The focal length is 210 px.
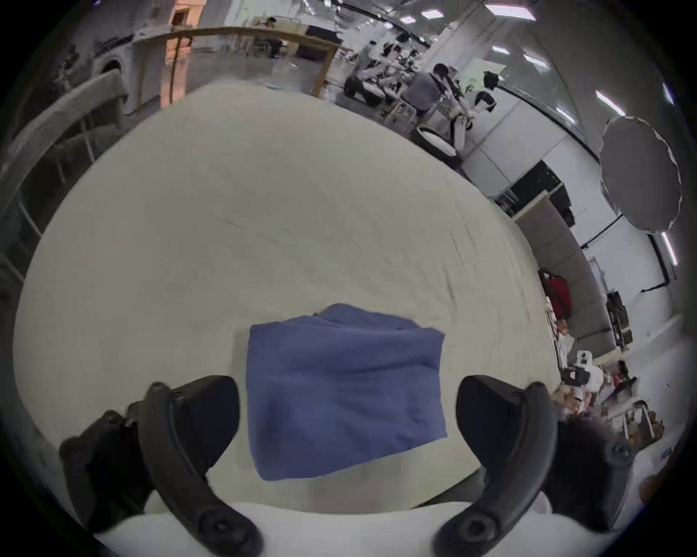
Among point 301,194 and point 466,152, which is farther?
point 466,152

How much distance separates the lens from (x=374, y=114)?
2508 millimetres

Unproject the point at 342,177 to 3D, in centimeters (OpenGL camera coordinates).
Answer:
(-1.4, 21.0, -39.5)

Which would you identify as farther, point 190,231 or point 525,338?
point 525,338

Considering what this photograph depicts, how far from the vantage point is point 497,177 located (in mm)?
2291

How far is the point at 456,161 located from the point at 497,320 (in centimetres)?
252.4

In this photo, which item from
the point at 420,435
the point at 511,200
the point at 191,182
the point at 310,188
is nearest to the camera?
the point at 420,435

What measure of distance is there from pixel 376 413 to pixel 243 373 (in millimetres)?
151

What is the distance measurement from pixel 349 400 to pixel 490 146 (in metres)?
3.789

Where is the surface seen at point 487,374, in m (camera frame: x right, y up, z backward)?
(0.268, -0.184, -0.314)

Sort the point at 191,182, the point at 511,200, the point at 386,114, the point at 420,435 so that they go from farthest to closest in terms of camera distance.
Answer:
the point at 511,200
the point at 386,114
the point at 191,182
the point at 420,435

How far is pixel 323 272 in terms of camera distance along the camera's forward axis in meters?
0.269

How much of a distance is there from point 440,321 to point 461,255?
0.234 metres

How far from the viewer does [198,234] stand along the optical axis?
0.216 meters

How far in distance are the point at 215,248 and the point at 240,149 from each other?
241 mm

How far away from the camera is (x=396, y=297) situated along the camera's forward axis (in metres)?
0.303

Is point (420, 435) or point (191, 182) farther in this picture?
point (191, 182)

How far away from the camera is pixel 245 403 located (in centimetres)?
16.1

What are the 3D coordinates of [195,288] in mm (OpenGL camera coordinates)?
(-170, -11, -188)

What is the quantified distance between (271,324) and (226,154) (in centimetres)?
33.0

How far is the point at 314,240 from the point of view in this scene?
28.8cm

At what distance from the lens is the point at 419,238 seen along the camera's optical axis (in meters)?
0.409

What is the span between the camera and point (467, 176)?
2785mm
